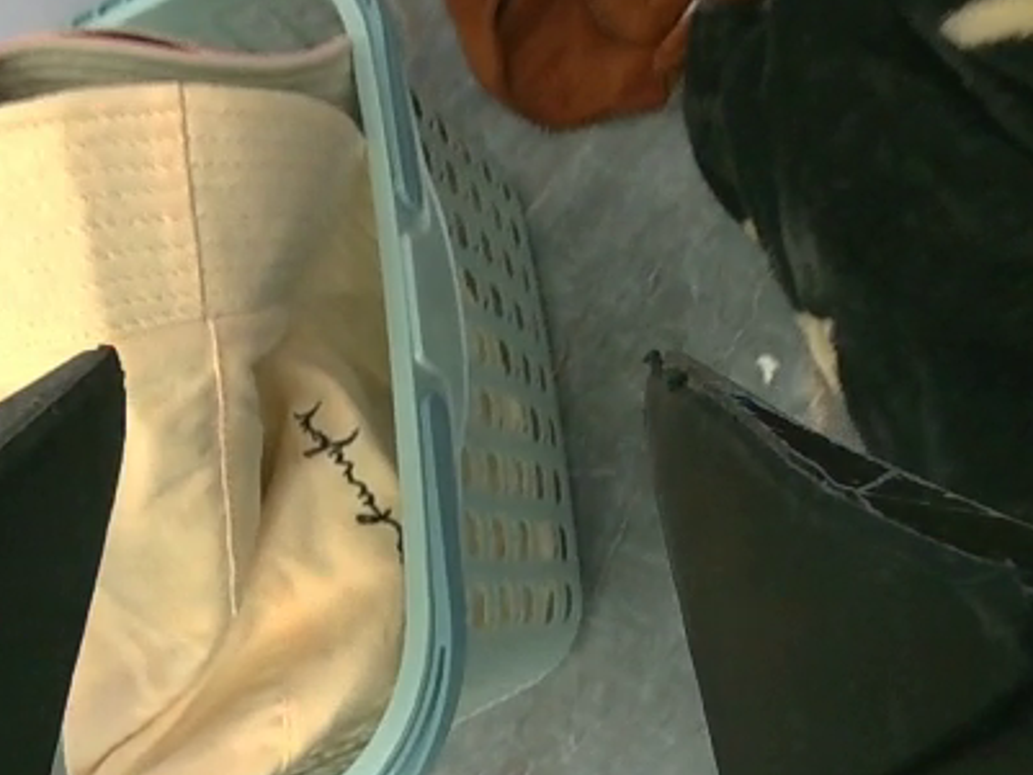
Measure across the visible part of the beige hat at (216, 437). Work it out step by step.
True span ≈ 21.2 cm
Edges: (69, 34), (334, 760)
Span in pixels = √((334 - 69)² + (760 - 34)²) = 773 px
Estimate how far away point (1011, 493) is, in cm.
24.2
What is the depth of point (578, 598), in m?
0.401
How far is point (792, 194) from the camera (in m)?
0.304
